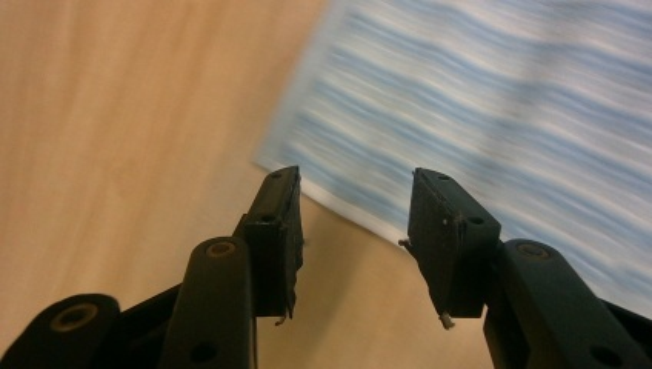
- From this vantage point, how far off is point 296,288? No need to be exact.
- 0.18 m
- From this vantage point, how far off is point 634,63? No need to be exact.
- 0.15 m
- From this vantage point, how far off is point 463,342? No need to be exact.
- 0.16 m
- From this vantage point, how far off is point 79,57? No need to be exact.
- 0.19 m
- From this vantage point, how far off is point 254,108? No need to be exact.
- 0.18 m
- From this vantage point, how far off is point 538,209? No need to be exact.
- 0.16 m
